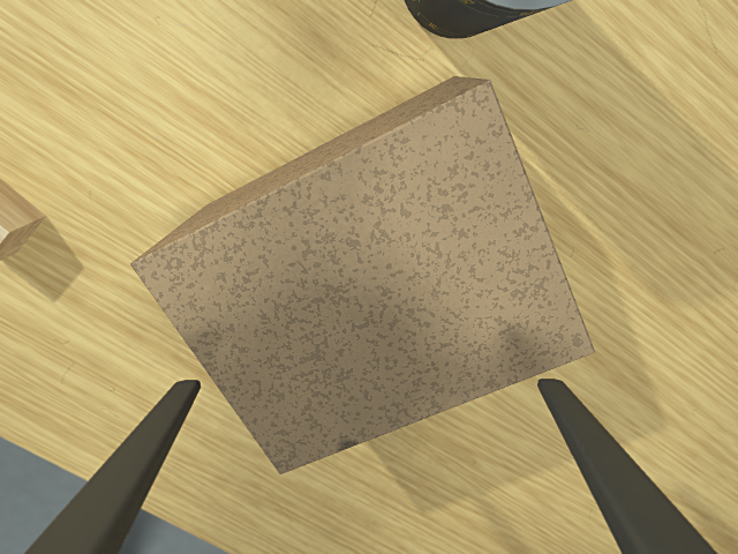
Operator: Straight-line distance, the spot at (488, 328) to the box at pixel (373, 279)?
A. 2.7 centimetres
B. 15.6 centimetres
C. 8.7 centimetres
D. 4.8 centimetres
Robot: D
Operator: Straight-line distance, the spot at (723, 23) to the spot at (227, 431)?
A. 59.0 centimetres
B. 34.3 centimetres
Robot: B
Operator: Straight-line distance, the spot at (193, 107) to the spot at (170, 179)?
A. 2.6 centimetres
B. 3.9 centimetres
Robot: B
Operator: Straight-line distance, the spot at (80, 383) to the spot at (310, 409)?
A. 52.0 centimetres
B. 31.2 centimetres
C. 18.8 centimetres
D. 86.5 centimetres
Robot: C
